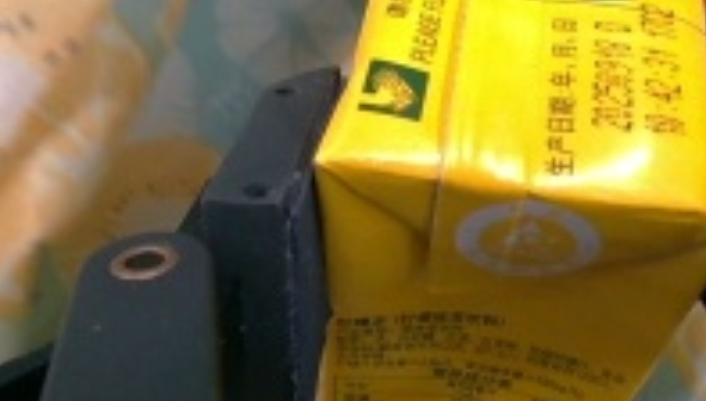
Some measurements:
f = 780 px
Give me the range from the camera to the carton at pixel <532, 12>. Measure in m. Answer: ~0.081 m
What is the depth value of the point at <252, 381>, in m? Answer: ~0.080 m
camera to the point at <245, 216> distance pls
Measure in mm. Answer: ~72 mm
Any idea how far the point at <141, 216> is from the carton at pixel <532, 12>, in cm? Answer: ~12.5 cm
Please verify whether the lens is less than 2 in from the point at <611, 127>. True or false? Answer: false
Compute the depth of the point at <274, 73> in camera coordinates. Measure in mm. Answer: ~203 mm
